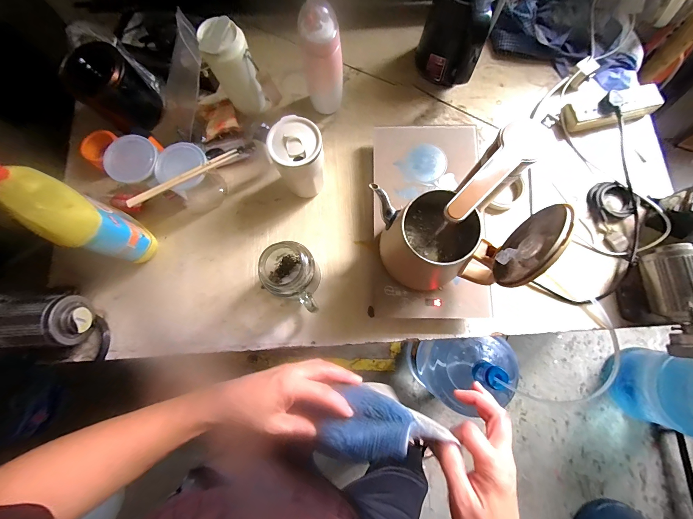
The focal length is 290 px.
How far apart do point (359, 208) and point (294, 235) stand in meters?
0.140

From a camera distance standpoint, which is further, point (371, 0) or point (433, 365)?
point (433, 365)

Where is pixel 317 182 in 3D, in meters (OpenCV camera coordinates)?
(-0.054, -0.143, 0.539)

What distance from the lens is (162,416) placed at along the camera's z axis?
0.297 m

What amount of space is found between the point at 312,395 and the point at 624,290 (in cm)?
56.9

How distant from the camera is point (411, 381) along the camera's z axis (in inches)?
45.66

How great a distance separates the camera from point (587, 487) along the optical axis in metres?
1.084

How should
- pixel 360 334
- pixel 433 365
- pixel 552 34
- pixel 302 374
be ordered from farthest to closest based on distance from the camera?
pixel 433 365 → pixel 552 34 → pixel 360 334 → pixel 302 374

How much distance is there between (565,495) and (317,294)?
1.295m

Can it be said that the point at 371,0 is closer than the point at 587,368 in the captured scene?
Yes

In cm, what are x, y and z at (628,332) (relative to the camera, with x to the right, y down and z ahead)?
(112.4, 29.1, 116.0)

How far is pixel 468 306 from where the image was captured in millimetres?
488

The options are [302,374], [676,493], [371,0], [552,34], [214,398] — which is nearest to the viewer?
[214,398]

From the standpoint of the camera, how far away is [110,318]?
55.4cm

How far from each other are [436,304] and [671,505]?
4.630 ft

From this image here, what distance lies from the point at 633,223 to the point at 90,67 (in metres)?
1.022

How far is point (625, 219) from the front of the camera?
1.795 feet

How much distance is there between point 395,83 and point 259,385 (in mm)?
635

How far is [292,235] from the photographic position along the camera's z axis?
56.9 cm

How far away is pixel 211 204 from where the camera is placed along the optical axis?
0.593 meters

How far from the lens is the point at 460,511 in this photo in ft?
0.861

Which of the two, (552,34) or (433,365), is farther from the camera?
(433,365)

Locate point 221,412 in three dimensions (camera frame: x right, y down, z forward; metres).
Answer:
(-0.131, 0.161, 0.306)
